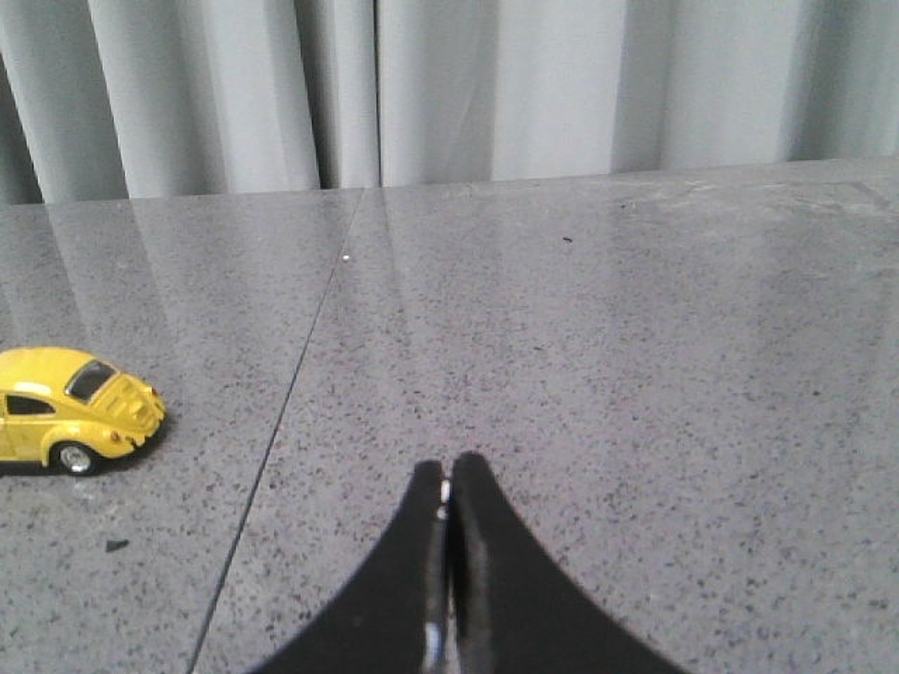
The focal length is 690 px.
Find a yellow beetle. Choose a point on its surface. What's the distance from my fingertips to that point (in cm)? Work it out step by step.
Where the fingertips would meet: at (462, 510), depth ≈ 11.7 cm
Yellow beetle: at (73, 410), depth ≈ 27.2 cm
Ahead = object depth - fingertip depth = 27.2 - 11.7 = 15.5 cm
Right of the fingertips ≈ -14.8 cm
Down from the fingertips ≈ 0.3 cm
Total distance = √(ahead² + right² + down²) = √(15.5² + (-14.8)² + 0.3²) = 21.4 cm
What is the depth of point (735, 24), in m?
0.62
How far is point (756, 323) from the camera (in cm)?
36.9
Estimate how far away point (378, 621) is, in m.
0.07
